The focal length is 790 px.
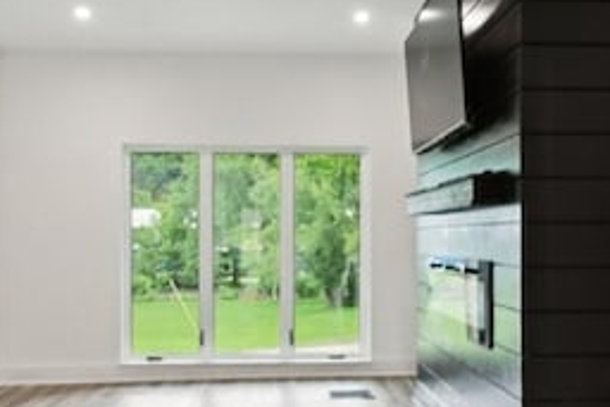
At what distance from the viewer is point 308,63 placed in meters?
6.65

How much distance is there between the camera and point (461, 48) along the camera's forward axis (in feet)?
12.9

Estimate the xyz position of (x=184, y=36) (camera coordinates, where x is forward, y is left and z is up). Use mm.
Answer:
(5987, 940, 1296)

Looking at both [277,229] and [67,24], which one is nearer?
[67,24]

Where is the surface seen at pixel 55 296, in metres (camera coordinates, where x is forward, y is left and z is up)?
(6.36, 2.05, -0.76)

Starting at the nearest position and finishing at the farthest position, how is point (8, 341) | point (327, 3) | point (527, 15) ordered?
point (527, 15) → point (327, 3) → point (8, 341)

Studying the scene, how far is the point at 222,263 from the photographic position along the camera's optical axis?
668 centimetres

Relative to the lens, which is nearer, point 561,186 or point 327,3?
point 561,186

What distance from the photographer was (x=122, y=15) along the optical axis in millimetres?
5356

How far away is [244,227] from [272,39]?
1619 millimetres

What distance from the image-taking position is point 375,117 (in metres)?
6.66

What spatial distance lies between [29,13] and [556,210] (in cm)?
372

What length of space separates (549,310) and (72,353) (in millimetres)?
4240

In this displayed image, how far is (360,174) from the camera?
6772 mm

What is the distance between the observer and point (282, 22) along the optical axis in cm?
559

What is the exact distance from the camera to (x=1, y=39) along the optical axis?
594 centimetres

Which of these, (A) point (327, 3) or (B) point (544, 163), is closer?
(B) point (544, 163)

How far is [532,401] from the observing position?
3375 millimetres

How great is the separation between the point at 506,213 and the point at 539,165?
0.33m

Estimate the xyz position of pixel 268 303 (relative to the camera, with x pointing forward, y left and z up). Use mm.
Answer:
(6705, 329, -834)

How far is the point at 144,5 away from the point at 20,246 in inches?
95.2

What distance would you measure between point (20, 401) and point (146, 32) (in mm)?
2860

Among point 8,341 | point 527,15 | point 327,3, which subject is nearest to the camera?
point 527,15
